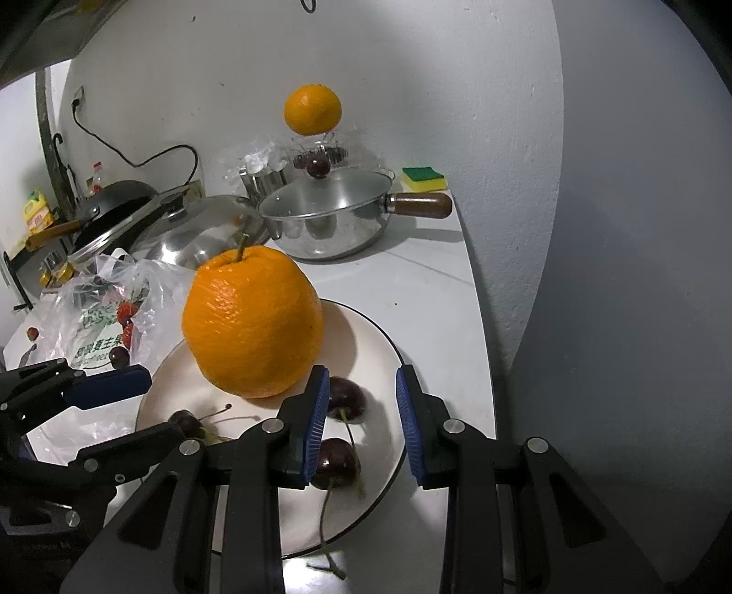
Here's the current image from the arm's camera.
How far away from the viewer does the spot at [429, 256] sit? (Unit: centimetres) Close to 30.0 cm.
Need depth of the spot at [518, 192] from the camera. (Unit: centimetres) Maybe 50.3 cm.
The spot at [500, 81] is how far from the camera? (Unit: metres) Estimated at 0.367 m.
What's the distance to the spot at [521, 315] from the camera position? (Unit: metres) It's about 0.700 m away.
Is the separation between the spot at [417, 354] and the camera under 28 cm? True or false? True.
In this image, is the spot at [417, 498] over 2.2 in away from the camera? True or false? True.
